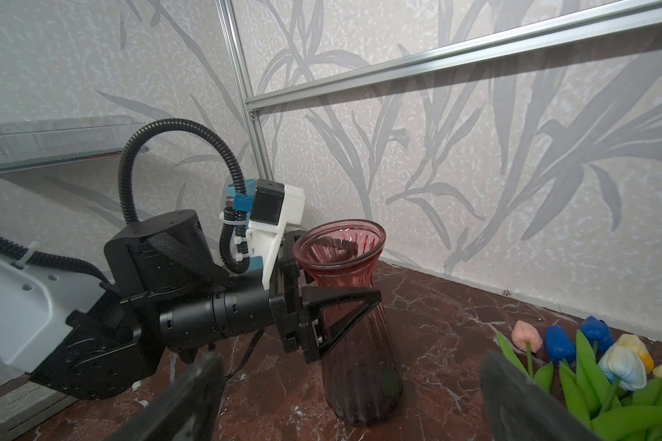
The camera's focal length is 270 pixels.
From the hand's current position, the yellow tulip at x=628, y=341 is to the right.
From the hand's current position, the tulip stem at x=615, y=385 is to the right.
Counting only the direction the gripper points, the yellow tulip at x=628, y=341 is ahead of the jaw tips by 16.1 centimetres.
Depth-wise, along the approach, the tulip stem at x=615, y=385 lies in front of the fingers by 11.6 centimetres.
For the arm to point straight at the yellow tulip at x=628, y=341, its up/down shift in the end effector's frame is 19.3 centimetres down.
